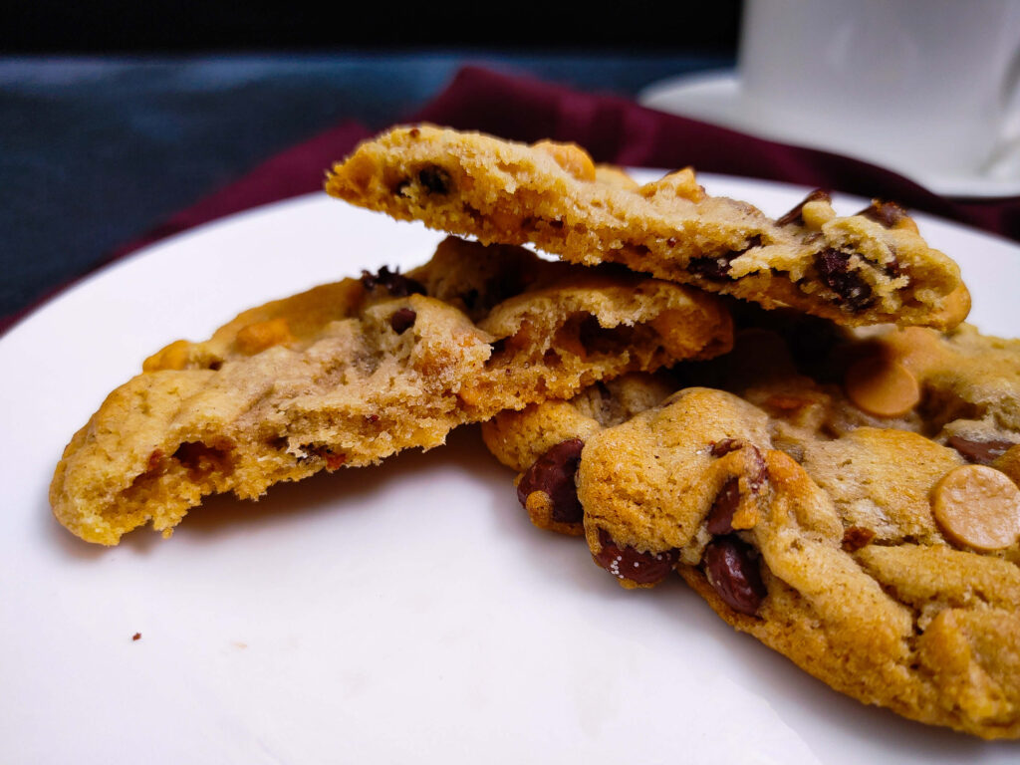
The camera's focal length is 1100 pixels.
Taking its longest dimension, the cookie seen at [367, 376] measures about 3.2 inches.
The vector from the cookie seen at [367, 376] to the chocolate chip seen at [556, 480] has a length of 1.1 inches.
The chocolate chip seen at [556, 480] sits 5.1 inches from the camera.
